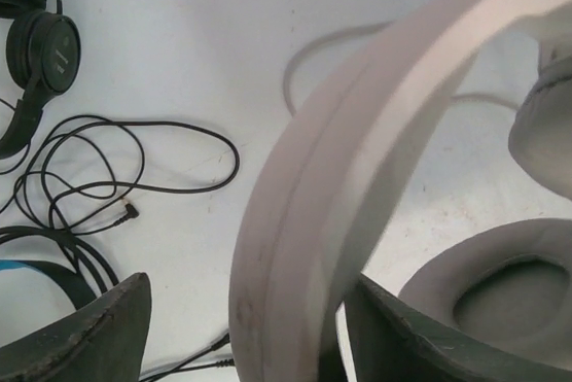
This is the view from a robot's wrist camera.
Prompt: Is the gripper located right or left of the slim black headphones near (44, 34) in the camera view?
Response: Right.

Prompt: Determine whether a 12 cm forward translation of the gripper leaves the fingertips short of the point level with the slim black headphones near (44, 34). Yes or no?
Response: Yes.

